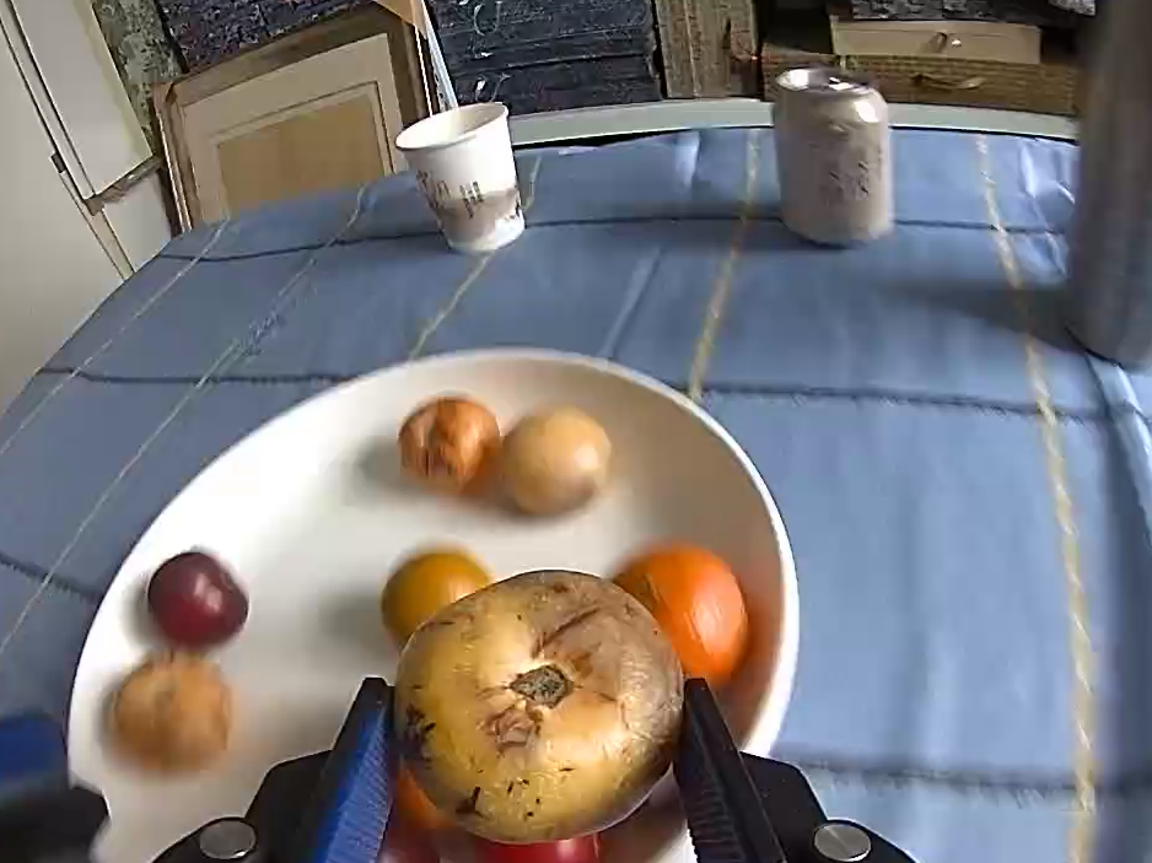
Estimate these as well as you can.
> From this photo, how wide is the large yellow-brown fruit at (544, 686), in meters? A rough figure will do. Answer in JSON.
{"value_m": 0.04}
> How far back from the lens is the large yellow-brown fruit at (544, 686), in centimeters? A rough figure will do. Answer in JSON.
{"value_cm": 11}
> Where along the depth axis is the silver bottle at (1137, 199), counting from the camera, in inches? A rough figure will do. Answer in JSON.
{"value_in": 9}
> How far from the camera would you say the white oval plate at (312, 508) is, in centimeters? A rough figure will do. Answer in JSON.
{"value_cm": 31}
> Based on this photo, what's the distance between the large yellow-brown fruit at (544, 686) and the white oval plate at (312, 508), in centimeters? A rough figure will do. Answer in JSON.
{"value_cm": 23}
